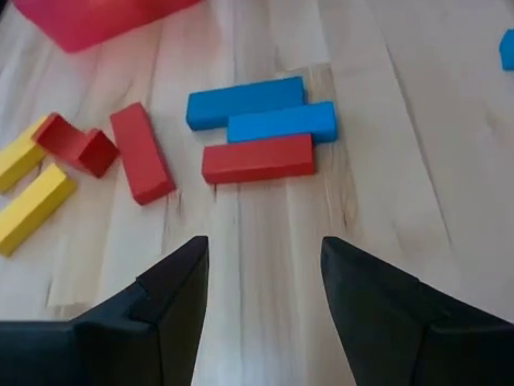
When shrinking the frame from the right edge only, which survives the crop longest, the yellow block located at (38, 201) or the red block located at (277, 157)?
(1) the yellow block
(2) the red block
(1) the yellow block
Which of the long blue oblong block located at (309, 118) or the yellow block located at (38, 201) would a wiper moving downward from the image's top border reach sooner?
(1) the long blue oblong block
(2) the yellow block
(1) the long blue oblong block
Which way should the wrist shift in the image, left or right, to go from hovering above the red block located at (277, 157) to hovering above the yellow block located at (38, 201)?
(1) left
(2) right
(1) left
